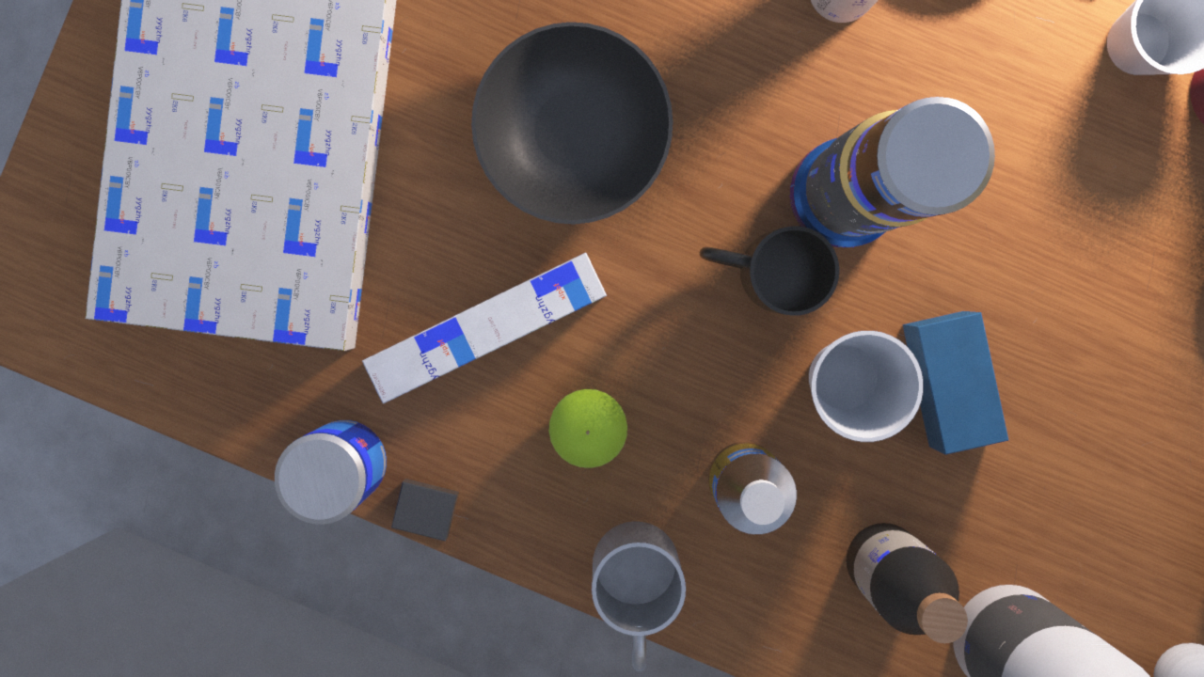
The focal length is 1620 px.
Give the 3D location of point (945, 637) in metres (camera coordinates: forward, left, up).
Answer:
(1.065, -0.225, -0.196)

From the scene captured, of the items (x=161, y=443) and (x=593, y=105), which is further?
(x=161, y=443)

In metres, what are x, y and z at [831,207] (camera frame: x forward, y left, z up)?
(1.116, -0.158, 0.090)

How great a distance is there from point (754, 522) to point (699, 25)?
40.2 cm

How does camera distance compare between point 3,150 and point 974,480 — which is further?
point 3,150

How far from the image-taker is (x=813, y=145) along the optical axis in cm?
128.4

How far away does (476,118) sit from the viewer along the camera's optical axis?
4.033 feet

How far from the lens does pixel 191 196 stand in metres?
1.230

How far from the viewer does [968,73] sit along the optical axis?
128.2 cm

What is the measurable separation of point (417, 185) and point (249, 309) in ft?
0.541

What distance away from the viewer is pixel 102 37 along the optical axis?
128.1cm

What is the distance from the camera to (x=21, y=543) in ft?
7.339

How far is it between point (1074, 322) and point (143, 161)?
28.93 inches

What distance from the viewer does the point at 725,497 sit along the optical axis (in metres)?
1.179

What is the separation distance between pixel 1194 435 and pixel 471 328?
0.579m

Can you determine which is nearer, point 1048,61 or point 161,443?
point 1048,61

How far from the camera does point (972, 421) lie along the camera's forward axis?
122.9 centimetres
